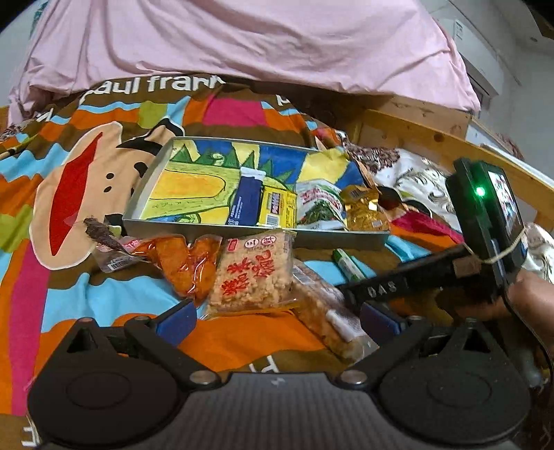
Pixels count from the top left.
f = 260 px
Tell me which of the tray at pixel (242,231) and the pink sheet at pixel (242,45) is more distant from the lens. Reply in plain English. Given the tray at pixel (242,231) and the pink sheet at pixel (242,45), the farther one from the lens is the pink sheet.
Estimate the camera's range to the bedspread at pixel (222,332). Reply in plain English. Relative to the camera, the bedspread at pixel (222,332) sits at a depth of 18.9 centimetres.
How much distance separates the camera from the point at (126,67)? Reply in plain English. The point at (126,67) lies at roughly 48.3 centimetres from the camera.
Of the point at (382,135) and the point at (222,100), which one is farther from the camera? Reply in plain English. Of the point at (222,100) and the point at (382,135), the one with the larger depth is the point at (382,135).
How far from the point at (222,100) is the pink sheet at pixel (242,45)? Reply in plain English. The 3D distance between the pink sheet at pixel (242,45) and the point at (222,100) comes to 20.2 centimetres.
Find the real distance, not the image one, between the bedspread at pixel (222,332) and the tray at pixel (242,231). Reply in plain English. Taking depth into account, the bedspread at pixel (222,332) and the tray at pixel (242,231) are 13.0 centimetres apart.
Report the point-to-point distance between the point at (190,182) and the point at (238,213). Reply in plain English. distance from the point at (190,182) to the point at (238,213) is roughly 11.5 centimetres
